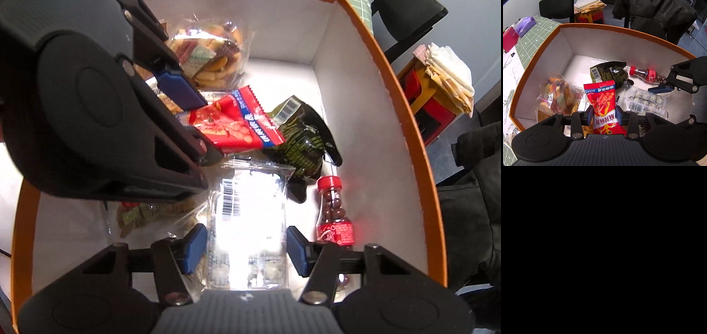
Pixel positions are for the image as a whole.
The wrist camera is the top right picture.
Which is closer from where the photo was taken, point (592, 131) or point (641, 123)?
point (641, 123)

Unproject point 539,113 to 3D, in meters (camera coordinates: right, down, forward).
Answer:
(-0.117, 0.051, 0.135)

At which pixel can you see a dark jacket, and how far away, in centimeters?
[662, 18], 35.3 centimeters

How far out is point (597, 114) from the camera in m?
0.144

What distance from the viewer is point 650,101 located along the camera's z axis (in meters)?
0.167

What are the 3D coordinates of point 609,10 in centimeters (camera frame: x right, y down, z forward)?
(9.0, -172.0, 168.3)

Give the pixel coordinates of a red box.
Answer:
(509, 38)

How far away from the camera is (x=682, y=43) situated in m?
1.102

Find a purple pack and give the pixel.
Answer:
[525, 25]

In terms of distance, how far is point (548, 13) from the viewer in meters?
0.454

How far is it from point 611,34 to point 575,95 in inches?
5.68

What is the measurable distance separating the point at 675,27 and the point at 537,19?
3.283 ft

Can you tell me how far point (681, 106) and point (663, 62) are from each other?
0.324 ft

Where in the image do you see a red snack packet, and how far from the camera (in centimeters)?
(603,100), 15.6 centimeters

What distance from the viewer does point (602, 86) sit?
0.171 m

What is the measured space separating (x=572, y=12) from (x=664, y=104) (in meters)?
0.624

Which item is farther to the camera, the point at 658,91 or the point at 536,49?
the point at 536,49

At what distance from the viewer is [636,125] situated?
7.3cm

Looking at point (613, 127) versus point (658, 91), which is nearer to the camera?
point (613, 127)

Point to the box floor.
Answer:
[576, 68]

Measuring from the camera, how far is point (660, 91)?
14.6 cm

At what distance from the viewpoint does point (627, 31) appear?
13.9cm

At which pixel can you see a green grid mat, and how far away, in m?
(534, 38), 0.344 m
